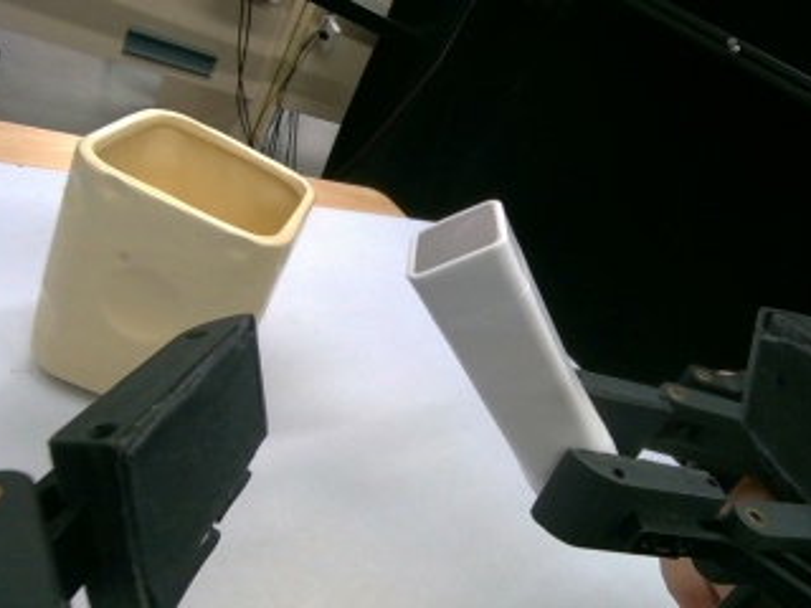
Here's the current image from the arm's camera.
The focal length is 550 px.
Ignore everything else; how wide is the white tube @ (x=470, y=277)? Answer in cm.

Looks like 2.0 cm.

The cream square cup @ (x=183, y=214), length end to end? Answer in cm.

close to 12.9 cm

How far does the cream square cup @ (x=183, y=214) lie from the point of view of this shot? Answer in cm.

I'd estimate 19.6 cm.

